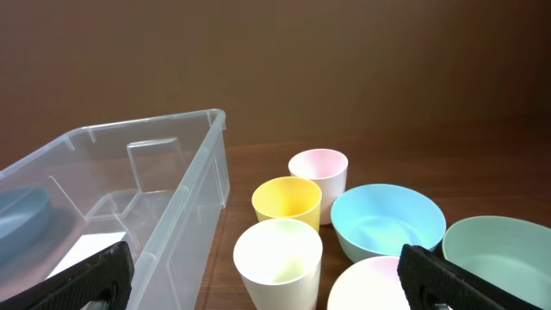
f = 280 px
Query: Which sideways direction is toward the mint green round bowl at pixel (498,245) for the gripper, left or right?
Result: Right
Query: which direction does the blue bowl at pixel (385,216) have to move sideways to be centered in the pic?
Result: Left
Query: In the photo, is the mint green round bowl at pixel (498,245) right or left of the pale pink round plastic bowl at pixel (366,288)?
Result: Right
Query: Down or up: in the picture, where is the blue bowl at pixel (385,216) compared with the pale pink round plastic bowl at pixel (366,288)?
Result: Up
Query: Does moving the gripper forward 0.092m result in the fingertips passing the blue bowl at pixel (385,216)? Answer yes or no.
Result: No
